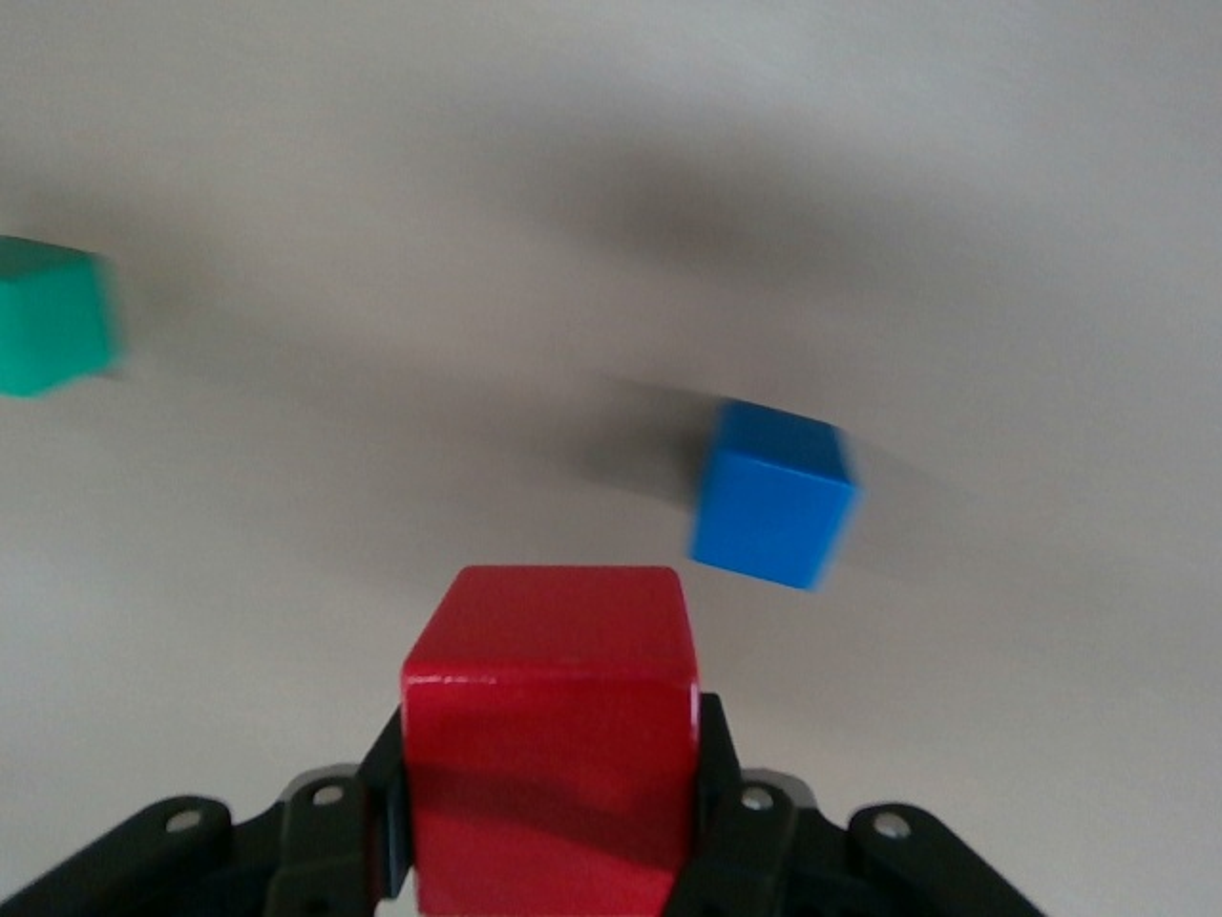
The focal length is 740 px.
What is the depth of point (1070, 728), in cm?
35.2
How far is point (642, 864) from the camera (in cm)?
12.9
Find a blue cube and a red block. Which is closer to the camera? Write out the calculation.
Blue cube: at (774, 495), depth: about 26.8 cm
Red block: at (548, 747), depth: about 12.6 cm
Comparison: 12.6 < 26.8
Closer: red block
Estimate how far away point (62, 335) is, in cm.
30.3
